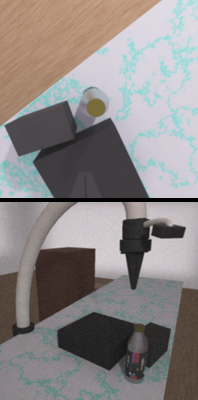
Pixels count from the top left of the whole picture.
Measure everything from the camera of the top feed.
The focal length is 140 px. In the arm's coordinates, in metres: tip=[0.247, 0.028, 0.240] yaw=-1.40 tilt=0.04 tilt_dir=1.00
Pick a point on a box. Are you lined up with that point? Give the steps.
Box: pixel (98, 159)
Where the gripper would land: (86, 117)
Offset right in the picture ≈ 0.028 m
Offset up in the picture ≈ -0.087 m
Picture right, in the arm's axes = (cos(yaw), sin(yaw)) = (cos(-1.40), sin(-1.40)) = (0.170, -0.985)
Picture up, in the arm's axes = (-sin(yaw), cos(yaw)) = (0.985, 0.170)
Move = offset right × picture right + offset up × picture up = 0.028 × (0.170, -0.985) + (-0.087) × (0.985, 0.170) = (-0.081, -0.042) m
New position = tip + move = (0.247, 0.028) + (-0.081, -0.042) = (0.166, -0.014) m
Length of the move = √((-0.081)² + (-0.042)²) = 0.091 m
Lined up (within 0.02 m)? 0.091 ≥ 0.02, so no
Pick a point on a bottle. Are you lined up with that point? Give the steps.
Bottle: pixel (94, 104)
Where the gripper would land: (86, 117)
Offset right in the picture ≈ 0.015 m
Offset up in the picture ≈ 0.062 m
Picture right, in the arm's axes = (cos(yaw), sin(yaw)) = (cos(-1.40), sin(-1.40)) = (0.170, -0.985)
Picture up, in the arm's axes = (-sin(yaw), cos(yaw)) = (0.985, 0.170)
Move = offset right × picture right + offset up × picture up = 0.015 × (0.170, -0.985) + 0.062 × (0.985, 0.170) = (0.064, -0.004) m
New position = tip + move = (0.247, 0.028) + (0.064, -0.004) = (0.311, 0.024) m
Length of the move = √(0.064² + (-0.004)²) = 0.064 m
Lined up (within 0.02 m)? 0.064 ≥ 0.02, so no
